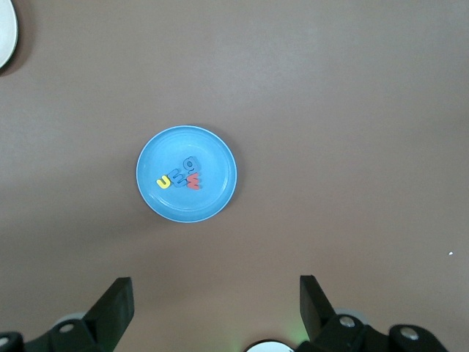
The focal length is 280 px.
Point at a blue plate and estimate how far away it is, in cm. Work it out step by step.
Location: (186, 165)
Endpoints: (136, 174), (236, 174)
Size in the image = 236 - 136 = 100 px
Physical size ≈ 19.6 cm
Distance from the camera = focal length × physical size / size in the image = 280 × 19.6 / 100 = 54.9 cm
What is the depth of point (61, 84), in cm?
53.0
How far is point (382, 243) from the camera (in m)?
0.66
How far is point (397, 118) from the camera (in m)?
0.59
